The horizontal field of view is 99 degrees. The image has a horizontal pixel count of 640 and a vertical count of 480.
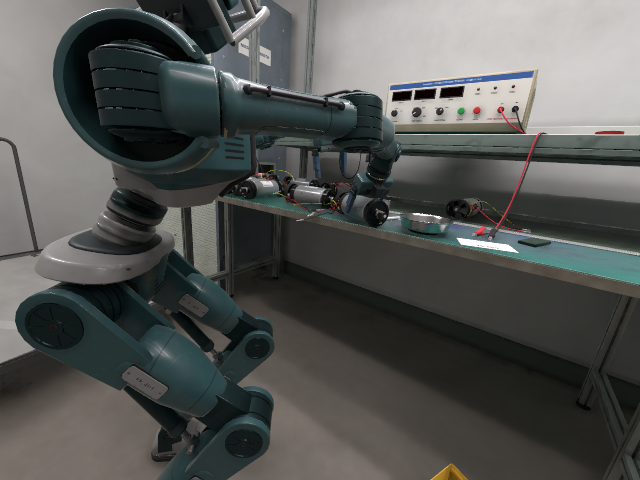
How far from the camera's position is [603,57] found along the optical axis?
1.09 meters

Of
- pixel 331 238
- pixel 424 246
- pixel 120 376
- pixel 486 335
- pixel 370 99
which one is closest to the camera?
pixel 370 99

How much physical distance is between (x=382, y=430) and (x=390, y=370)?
1.109ft

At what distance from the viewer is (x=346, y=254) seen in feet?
6.51

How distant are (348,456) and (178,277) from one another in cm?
82.2

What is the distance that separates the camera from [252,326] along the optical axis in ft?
2.70

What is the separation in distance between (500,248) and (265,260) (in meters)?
1.68

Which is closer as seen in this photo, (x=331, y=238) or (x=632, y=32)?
(x=632, y=32)

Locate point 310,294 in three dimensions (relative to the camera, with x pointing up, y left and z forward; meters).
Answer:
(-0.410, 0.072, 2.048)

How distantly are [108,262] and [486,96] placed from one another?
1165 mm

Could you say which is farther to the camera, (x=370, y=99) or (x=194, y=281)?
(x=194, y=281)

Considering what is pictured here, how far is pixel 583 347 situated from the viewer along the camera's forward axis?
1286mm

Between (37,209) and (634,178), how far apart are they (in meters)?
3.57

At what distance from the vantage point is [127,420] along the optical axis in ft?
3.25

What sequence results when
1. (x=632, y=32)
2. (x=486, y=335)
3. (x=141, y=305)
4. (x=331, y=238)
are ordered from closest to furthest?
(x=141, y=305) < (x=632, y=32) < (x=486, y=335) < (x=331, y=238)

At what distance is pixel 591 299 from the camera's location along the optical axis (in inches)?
48.79

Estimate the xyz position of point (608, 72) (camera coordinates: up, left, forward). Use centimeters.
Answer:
(67.2, -115.7, 109.0)

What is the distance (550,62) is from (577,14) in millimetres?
173

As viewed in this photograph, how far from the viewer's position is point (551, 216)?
4.170ft

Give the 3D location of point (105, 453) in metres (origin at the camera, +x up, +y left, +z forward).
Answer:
(-0.690, 0.694, 0.879)

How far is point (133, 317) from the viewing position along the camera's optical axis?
54.2 cm

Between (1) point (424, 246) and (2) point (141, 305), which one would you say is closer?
(2) point (141, 305)

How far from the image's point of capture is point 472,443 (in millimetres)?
1006
